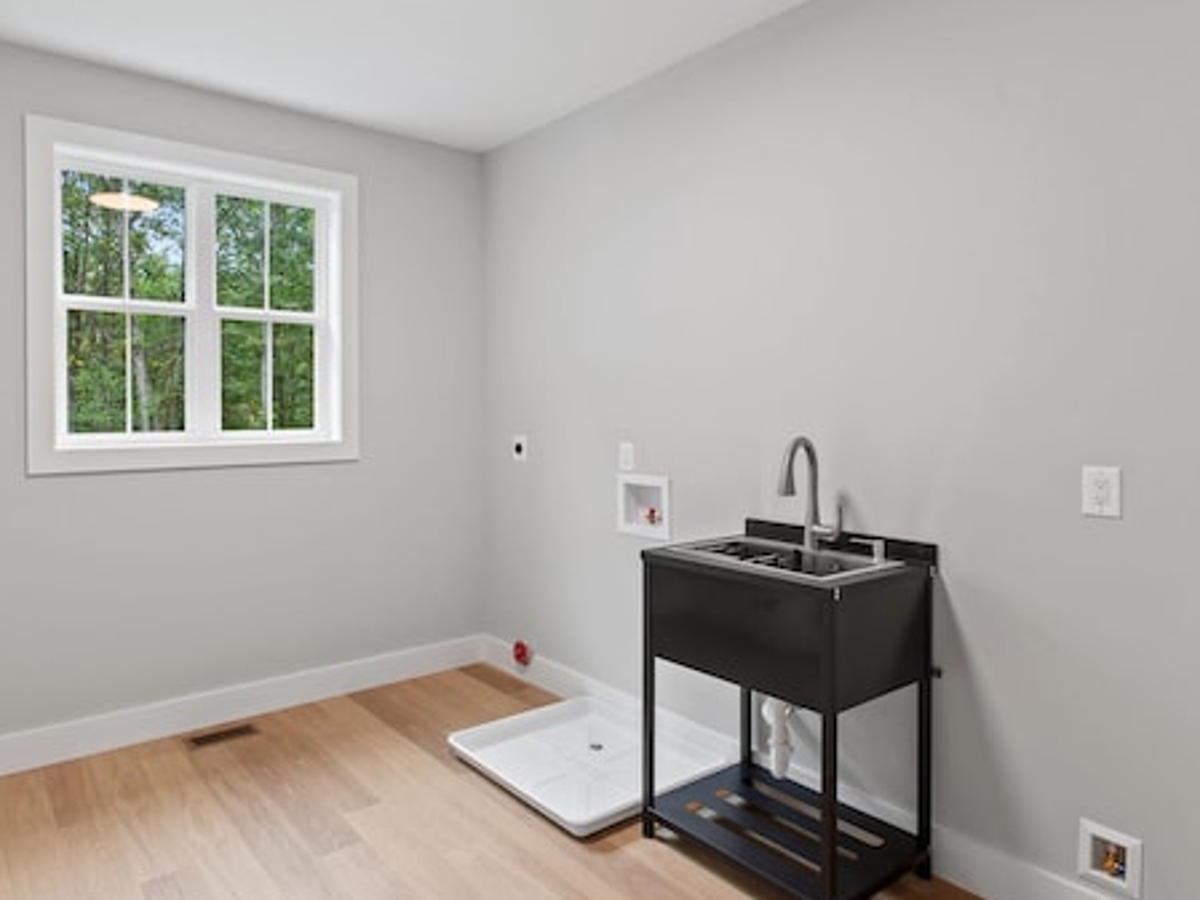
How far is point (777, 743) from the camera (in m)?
2.45
